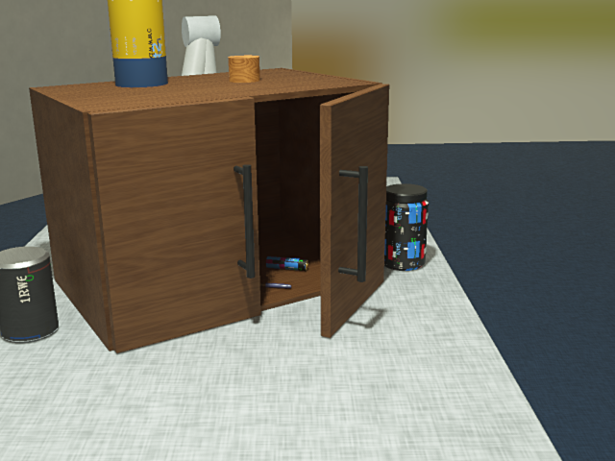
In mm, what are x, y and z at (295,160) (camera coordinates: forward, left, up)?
(1228, 21, 120)

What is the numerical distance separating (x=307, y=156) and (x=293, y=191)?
8.5cm

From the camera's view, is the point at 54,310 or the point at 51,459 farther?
the point at 54,310

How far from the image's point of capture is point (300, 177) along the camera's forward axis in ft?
4.017

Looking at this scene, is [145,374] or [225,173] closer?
[145,374]

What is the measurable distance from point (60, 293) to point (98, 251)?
0.261 meters

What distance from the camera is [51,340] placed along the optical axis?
91.6 cm

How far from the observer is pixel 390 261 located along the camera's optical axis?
3.732 feet

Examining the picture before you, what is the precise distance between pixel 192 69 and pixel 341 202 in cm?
74.1

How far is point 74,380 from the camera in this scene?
2.686 ft

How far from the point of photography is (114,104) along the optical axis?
850 millimetres

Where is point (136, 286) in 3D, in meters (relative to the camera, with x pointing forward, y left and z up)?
(0.867, 0.210, -0.069)

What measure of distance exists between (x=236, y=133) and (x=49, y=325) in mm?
351

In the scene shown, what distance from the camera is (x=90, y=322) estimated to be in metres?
0.945

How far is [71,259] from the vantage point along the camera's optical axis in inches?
38.46

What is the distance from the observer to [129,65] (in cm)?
99.1
